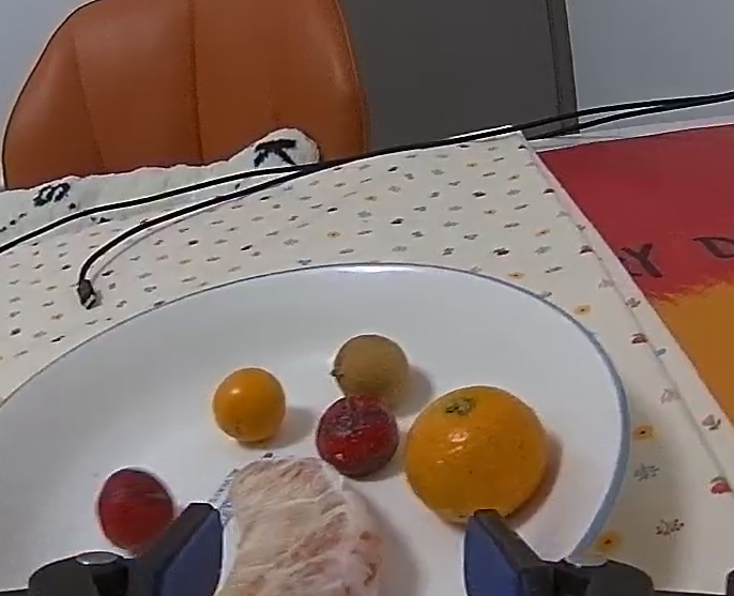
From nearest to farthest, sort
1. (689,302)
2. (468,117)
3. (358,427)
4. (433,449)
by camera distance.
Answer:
1. (433,449)
2. (358,427)
3. (689,302)
4. (468,117)

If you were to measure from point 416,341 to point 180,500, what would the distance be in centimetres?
10.0

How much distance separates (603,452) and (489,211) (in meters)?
0.269

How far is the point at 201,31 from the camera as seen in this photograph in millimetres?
904

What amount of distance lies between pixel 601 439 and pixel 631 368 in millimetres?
87

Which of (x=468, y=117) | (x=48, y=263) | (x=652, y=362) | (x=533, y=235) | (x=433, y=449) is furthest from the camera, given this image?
(x=468, y=117)

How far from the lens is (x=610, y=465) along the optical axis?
7.19 inches

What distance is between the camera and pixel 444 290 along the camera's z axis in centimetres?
28.7

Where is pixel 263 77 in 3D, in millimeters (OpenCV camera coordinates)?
(-114, -247, 868)

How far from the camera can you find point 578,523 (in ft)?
0.563

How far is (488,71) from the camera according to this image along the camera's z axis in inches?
68.96

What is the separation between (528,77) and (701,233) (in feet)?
4.850

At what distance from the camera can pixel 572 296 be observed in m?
0.335

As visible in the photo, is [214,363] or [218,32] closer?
[214,363]

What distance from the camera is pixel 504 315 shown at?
0.875 feet

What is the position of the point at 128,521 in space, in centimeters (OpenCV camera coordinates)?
(-7.3, 6.8, 23.0)

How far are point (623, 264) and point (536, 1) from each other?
1.503m

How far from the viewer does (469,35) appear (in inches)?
67.50

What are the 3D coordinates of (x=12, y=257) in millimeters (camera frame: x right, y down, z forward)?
(-257, -31, 542)

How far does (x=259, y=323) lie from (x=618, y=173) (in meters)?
0.269

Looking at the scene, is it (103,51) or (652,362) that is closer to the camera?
(652,362)

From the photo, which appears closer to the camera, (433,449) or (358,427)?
(433,449)

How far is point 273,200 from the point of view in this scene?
53.1cm
